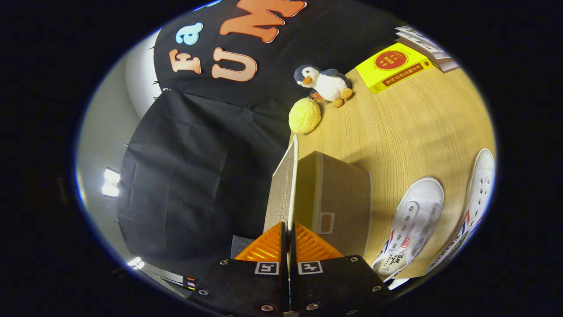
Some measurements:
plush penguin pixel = x=325, y=83
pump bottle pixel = not visible
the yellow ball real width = 5.3 inches
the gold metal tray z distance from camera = not in the image
